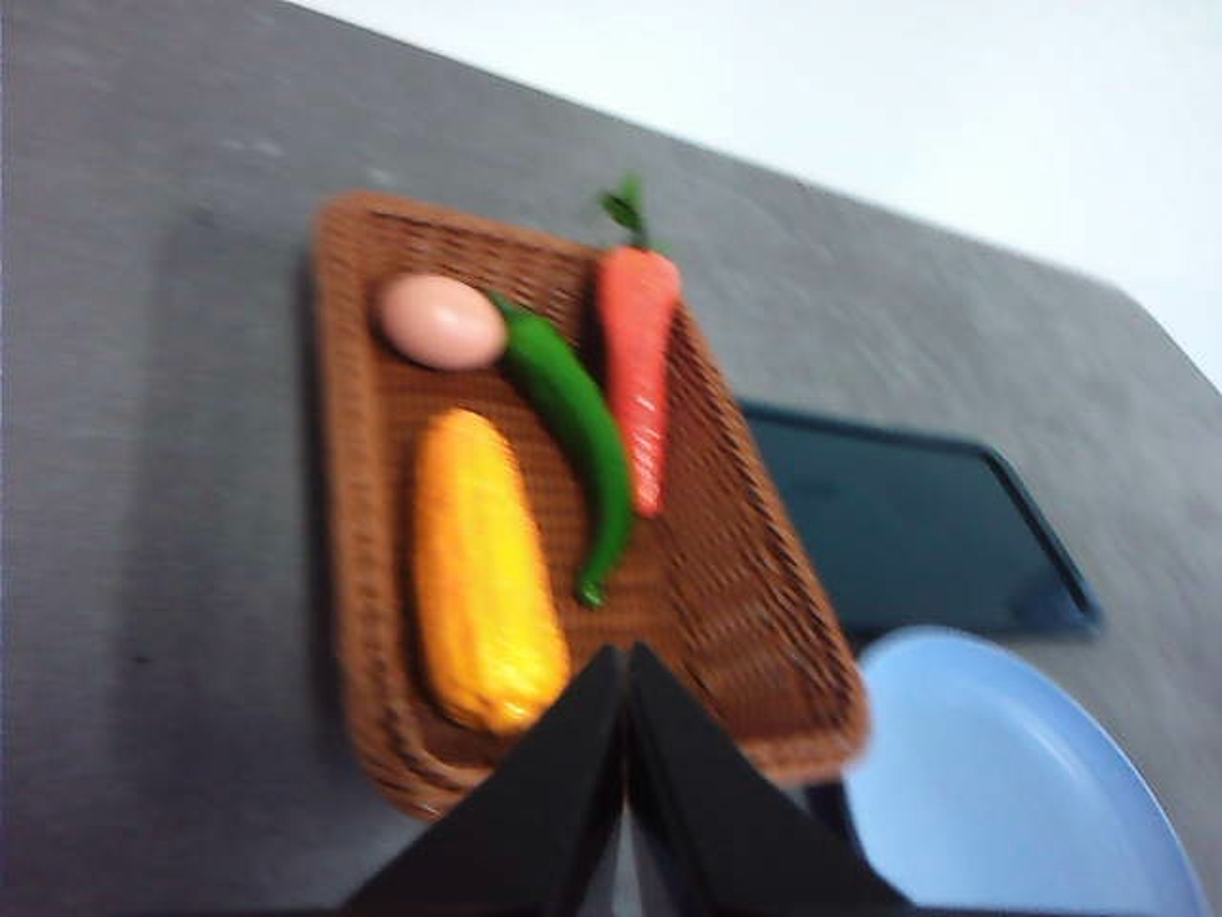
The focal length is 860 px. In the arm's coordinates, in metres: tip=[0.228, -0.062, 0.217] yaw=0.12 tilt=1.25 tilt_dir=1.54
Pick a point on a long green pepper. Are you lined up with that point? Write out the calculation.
Long green pepper: at (573, 432)
Going straight down, the gripper lands: below the picture
Gap right in the picture ≈ 0.039 m
Gap up in the picture ≈ 0.251 m
Picture right, in the arm's axes = (cos(yaw), sin(yaw)) = (cos(0.12), sin(0.12)) = (0.993, 0.120)
Picture up, in the arm's axes = (-sin(yaw), cos(yaw)) = (-0.120, 0.993)
Move = gap right × picture right + gap up × picture up = 0.039 × (0.993, 0.120) + 0.251 × (-0.120, 0.993) = (0.009, 0.254) m
Target = tip + move = (0.228, -0.062) + (0.009, 0.254) = (0.237, 0.192) m
Length of the move = √(0.009² + 0.254²) = 0.254 m
Lined up (within 0.02 m)? 0.254 ≥ 0.02, so no
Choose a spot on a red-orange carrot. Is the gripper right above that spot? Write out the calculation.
Red-orange carrot: at (638, 363)
Going straight down, the gripper lands: below the picture
Gap right in the picture ≈ 0.063 m
Gap up in the picture ≈ 0.287 m
Picture right, in the arm's axes = (cos(yaw), sin(yaw)) = (cos(0.12), sin(0.12)) = (0.993, 0.120)
Picture up, in the arm's axes = (-sin(yaw), cos(yaw)) = (-0.120, 0.993)
Move = gap right × picture right + gap up × picture up = 0.063 × (0.993, 0.120) + 0.287 × (-0.120, 0.993) = (0.028, 0.293) m
Target = tip + move = (0.228, -0.062) + (0.028, 0.293) = (0.256, 0.231) m
Length of the move = √(0.028² + 0.293²) = 0.294 m
Lined up (within 0.02 m)? 0.294 ≥ 0.02, so no
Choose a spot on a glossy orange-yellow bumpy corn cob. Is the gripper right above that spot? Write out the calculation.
Glossy orange-yellow bumpy corn cob: at (485, 574)
Going straight down, the gripper lands: below the picture
Gap right in the picture ≈ 0.005 m
Gap up in the picture ≈ 0.132 m
Picture right, in the arm's axes = (cos(yaw), sin(yaw)) = (cos(0.12), sin(0.12)) = (0.993, 0.120)
Picture up, in the arm's axes = (-sin(yaw), cos(yaw)) = (-0.120, 0.993)
Move = gap right × picture right + gap up × picture up = 0.005 × (0.993, 0.120) + 0.132 × (-0.120, 0.993) = (-0.011, 0.132) m
Target = tip + move = (0.228, -0.062) + (-0.011, 0.132) = (0.217, 0.070) m
Length of the move = √((-0.011)² + 0.132²) = 0.132 m
Lined up (within 0.02 m)? 0.132 ≥ 0.02, so no
